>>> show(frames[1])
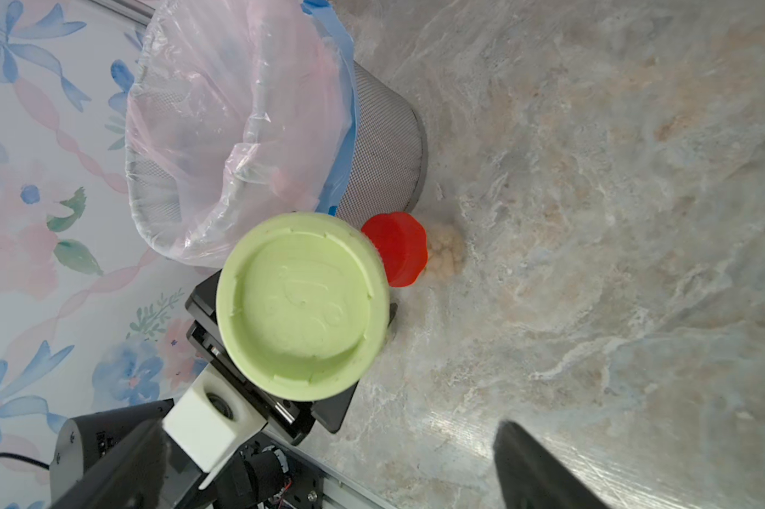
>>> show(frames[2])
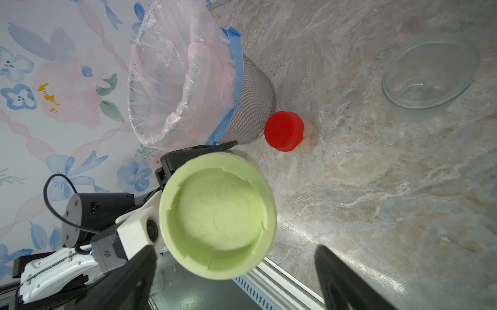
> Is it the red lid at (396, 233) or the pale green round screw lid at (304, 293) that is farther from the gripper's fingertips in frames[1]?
red lid
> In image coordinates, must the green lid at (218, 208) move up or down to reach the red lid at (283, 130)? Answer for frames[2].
up
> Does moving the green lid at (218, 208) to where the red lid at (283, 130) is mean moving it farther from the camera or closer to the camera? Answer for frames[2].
farther
